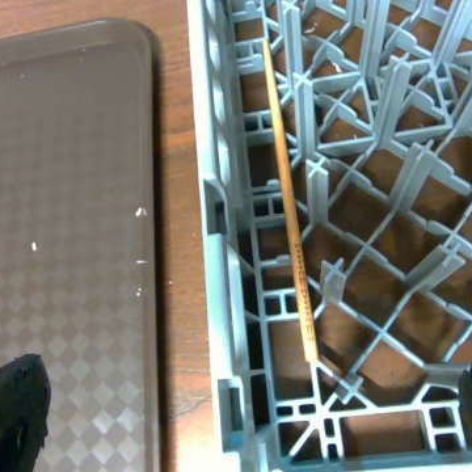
For the fingertips to be even with the wooden stick seen at (289, 203), the arm must advance nineteen centimetres.
